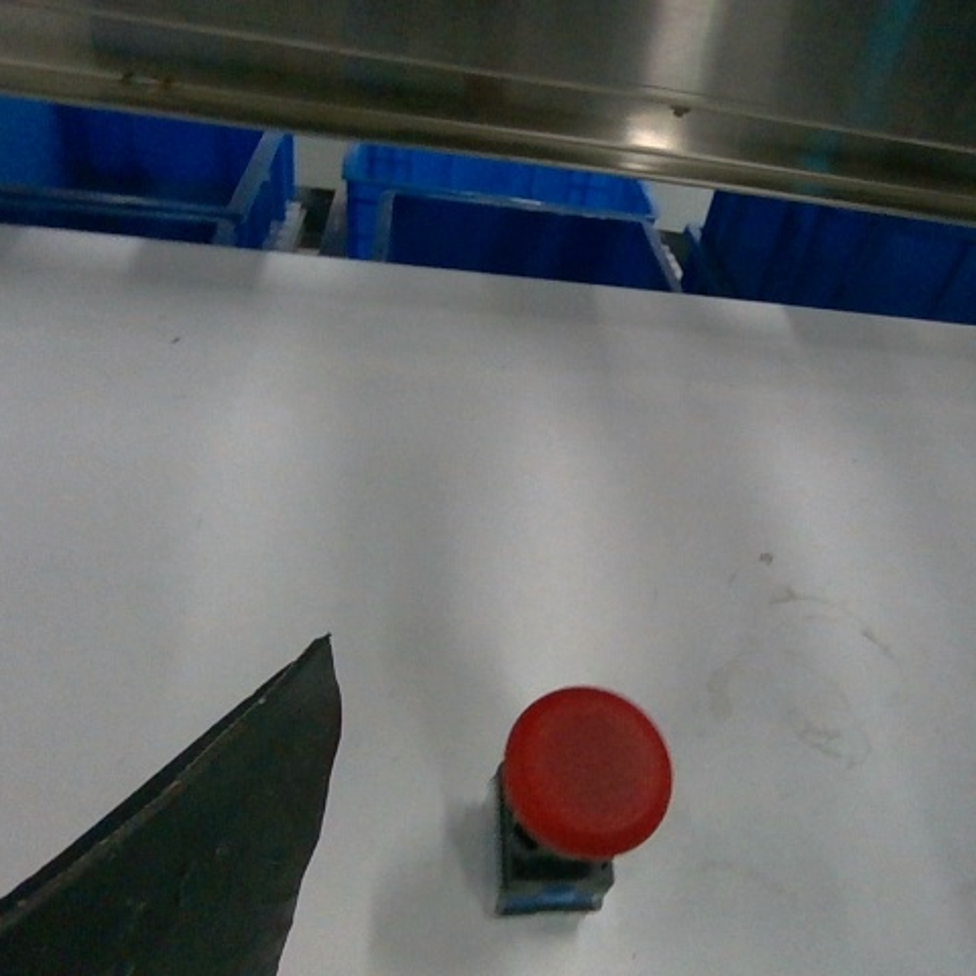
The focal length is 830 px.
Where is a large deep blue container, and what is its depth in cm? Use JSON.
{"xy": [787, 253], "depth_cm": 78.6}
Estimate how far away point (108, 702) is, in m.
0.244
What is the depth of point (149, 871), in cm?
7.2
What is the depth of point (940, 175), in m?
0.371
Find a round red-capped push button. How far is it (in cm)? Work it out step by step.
Position in the image: (588, 767)
Edges: (582, 856), (594, 688)
Span in the image = √((594 - 582)² + (856 - 688)²) = 168 px
True span ≈ 3.7 cm
Distance = focal length × true span / span in the image = 830 × 3.7 / 168 = 18.3 cm
